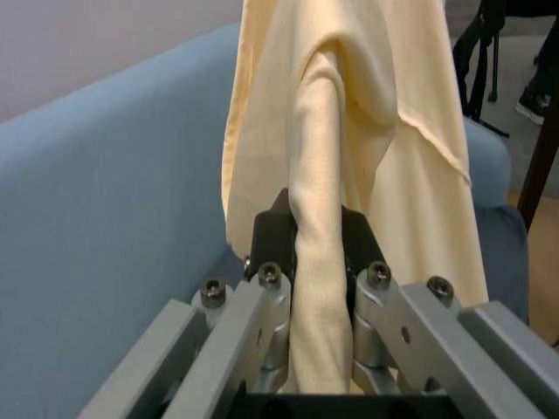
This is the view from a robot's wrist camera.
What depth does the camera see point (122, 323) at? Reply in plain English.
Seen from the camera, point (122, 323) lies at a depth of 56.6 centimeters.
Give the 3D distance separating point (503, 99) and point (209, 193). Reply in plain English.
Point (209, 193) lies at a distance from point (503, 99) of about 217.8 centimeters.
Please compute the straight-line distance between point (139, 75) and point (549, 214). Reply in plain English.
Measured point to point, point (139, 75) and point (549, 214) are 163.5 centimeters apart.
